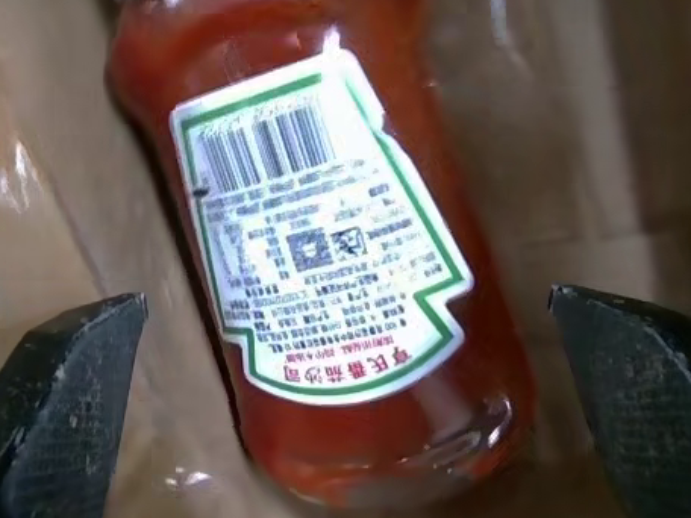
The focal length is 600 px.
Is the camera more than 70 millimetres away from the spot at x=253, y=459? Answer yes or no. -> Yes.
How far away from the viewer does the small red plastic sauce bottle at x=320, y=234 sit, in millimetres? A rough figure will do. -> 101
Guess how far the spot at x=503, y=455 is from the lens. (Unit: millimetres) A rough figure will do. -> 113
I'd like the distance from the camera to the spot at x=135, y=338. (Unit: millimetres) A rough figure will do. -> 95
I'd like the distance from the camera to the spot at x=268, y=35. (Unit: millimetres) A rough figure will do. -> 97
